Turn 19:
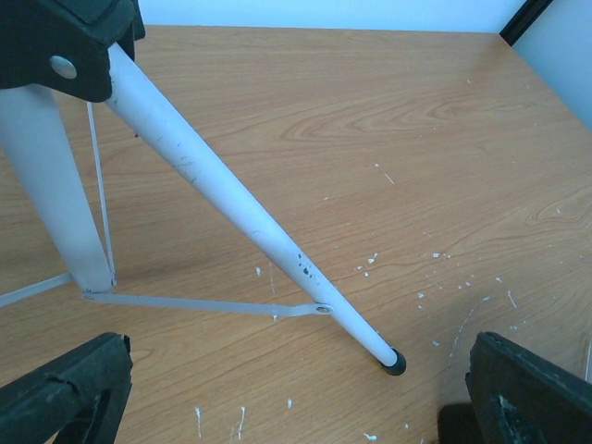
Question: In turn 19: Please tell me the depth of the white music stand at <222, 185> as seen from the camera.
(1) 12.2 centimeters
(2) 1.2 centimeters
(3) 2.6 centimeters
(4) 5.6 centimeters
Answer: (1)

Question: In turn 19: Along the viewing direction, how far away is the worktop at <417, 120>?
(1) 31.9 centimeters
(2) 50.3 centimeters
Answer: (2)

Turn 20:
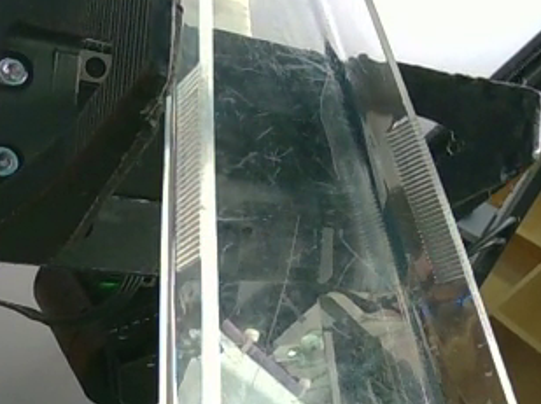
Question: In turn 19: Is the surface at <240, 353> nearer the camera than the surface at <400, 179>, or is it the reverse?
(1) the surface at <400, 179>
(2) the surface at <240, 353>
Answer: (2)

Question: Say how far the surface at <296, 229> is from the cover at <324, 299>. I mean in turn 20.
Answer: 1.9 centimeters

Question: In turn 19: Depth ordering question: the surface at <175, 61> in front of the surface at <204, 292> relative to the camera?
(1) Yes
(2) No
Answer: (2)

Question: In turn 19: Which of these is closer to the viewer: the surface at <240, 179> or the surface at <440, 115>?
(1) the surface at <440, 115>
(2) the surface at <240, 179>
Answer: (2)

